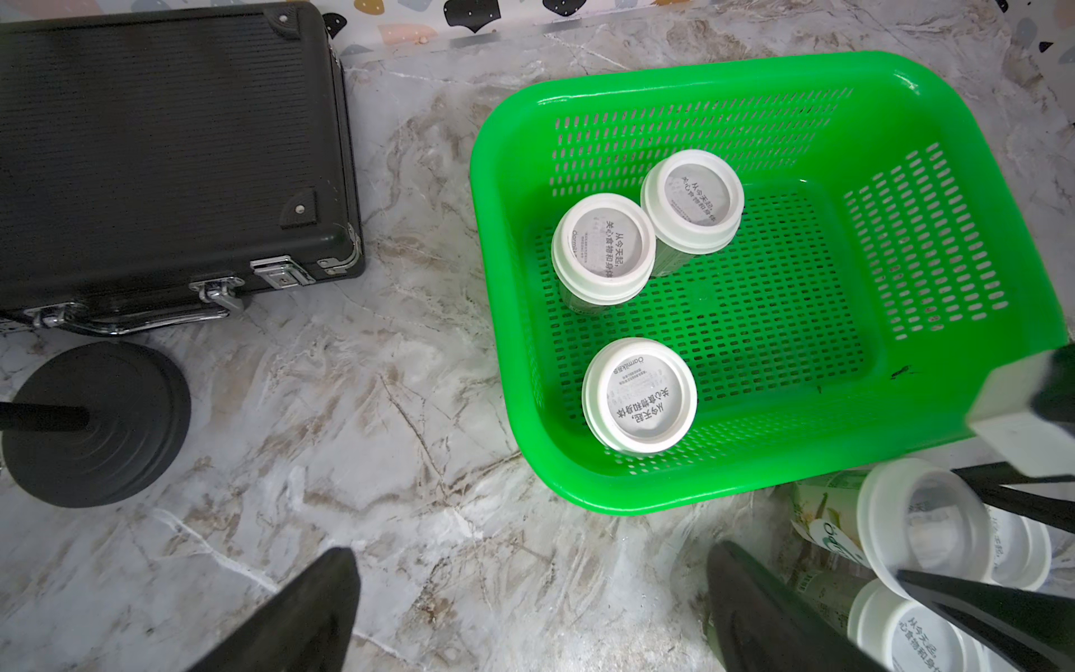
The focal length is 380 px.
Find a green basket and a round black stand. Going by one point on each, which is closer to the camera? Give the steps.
Green basket: pixel (841, 327), depth ≈ 33.3 cm
Round black stand: pixel (95, 423), depth ≈ 26.3 cm
Comparison: 26.3 < 33.3
Answer: round black stand
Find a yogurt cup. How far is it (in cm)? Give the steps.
Position in the image: (640, 393)
Opposite edges: (582, 396), (696, 396)
Size in pixels = 696 - 582 = 114 px
Actual size ≈ 7.2 cm
Depth = focal length × actual size / size in pixels = 380 × 7.2 / 114 = 24.0 cm
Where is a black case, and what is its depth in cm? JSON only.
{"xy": [177, 169], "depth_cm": 26.3}
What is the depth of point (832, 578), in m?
0.273
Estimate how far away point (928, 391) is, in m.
0.283
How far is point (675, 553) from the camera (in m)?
0.290
